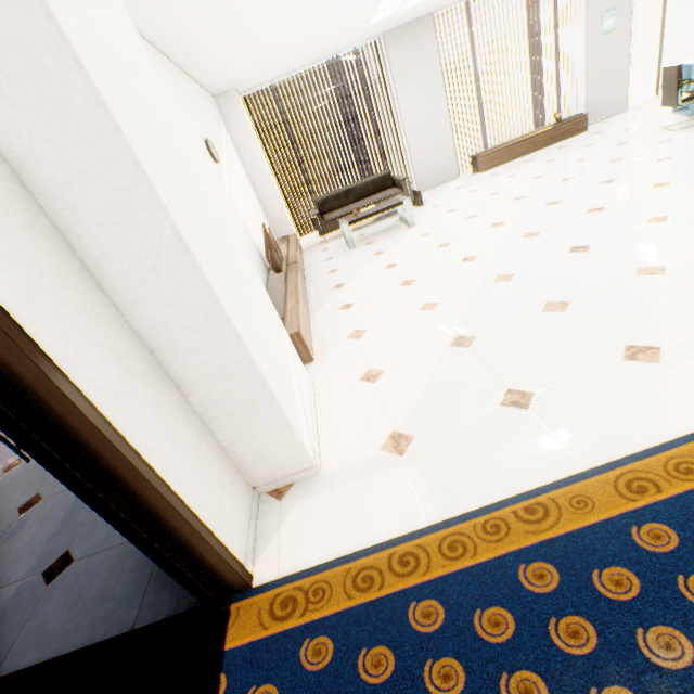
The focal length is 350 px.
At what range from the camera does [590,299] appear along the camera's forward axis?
2586 mm

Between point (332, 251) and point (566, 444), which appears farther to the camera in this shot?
point (332, 251)

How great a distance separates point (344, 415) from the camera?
244 cm

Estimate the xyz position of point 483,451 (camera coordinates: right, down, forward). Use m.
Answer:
(0.72, 0.55, 1.82)

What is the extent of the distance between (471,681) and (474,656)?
67 millimetres

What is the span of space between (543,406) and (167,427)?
192 centimetres

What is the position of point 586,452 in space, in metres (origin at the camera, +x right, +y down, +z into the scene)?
(1.12, 0.50, 1.63)

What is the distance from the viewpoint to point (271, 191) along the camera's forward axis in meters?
7.20

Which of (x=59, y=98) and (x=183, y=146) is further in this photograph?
(x=183, y=146)

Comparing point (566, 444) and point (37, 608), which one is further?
point (37, 608)

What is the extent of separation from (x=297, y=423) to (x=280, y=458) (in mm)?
219

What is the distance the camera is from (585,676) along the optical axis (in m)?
1.05

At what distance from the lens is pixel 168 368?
5.38 ft

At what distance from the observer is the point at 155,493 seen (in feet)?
4.21

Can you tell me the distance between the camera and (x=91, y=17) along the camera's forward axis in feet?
4.29

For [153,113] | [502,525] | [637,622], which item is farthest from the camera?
[153,113]

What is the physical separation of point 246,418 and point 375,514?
0.82 m

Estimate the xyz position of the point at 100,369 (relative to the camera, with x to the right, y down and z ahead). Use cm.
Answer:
(-89, 8, 125)

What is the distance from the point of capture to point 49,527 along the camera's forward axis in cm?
252

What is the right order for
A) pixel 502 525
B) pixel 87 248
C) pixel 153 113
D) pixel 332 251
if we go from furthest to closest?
pixel 332 251
pixel 153 113
pixel 502 525
pixel 87 248

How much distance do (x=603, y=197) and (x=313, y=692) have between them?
524 cm

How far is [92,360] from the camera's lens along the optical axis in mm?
1234

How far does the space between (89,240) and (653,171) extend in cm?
587
